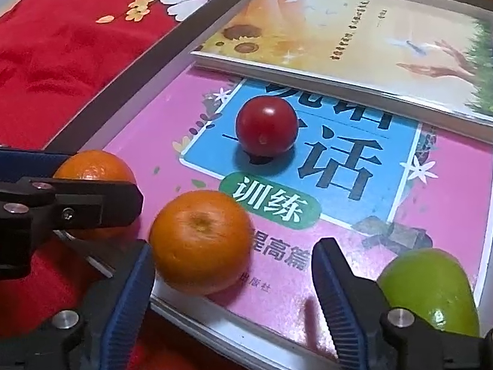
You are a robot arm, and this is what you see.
After trading the spots of the pink book seen at <420, 205> and the tomato seen at <264, 125>, which way would the pink book seen at <420, 205> have moved in the picture, left or right?
=> Left
The arm sets a ruler down so it separates the tomato seen at <264, 125> from the green apple seen at <432, 290>. Which side of the ruler is the green apple seen at <432, 290> on in the image, left or right?
=> Right
Is the left half of the image free of the pink book seen at <420, 205>?
=> Yes
